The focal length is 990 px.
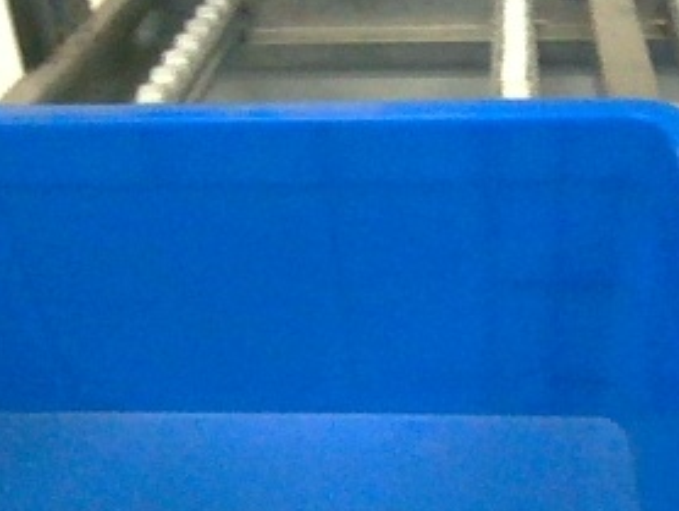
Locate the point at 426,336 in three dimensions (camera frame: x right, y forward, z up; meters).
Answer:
(0.039, 0.435, -0.036)

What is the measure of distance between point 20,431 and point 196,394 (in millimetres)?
85

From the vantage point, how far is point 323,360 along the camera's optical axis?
17.84 inches

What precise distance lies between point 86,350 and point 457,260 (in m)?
0.18

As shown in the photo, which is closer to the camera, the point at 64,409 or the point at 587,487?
the point at 587,487

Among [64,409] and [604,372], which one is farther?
[64,409]

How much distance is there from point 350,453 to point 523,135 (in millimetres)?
168

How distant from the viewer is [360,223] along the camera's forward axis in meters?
0.41

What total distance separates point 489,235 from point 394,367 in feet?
0.28

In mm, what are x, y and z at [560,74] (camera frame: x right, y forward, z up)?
(214, 953, 175)

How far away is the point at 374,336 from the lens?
1.443 ft

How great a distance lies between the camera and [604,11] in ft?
2.84

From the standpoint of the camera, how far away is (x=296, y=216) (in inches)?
16.20

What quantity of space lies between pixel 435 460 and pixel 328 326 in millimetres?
77

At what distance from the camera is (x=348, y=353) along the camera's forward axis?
1.469 ft

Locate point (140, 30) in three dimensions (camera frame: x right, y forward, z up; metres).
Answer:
(-0.180, 0.978, 0.207)

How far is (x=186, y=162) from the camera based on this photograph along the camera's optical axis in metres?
0.41

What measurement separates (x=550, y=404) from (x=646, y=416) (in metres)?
0.06

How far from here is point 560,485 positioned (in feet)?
1.37

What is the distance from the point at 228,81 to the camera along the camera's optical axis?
97.8 cm

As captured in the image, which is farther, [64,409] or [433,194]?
[64,409]
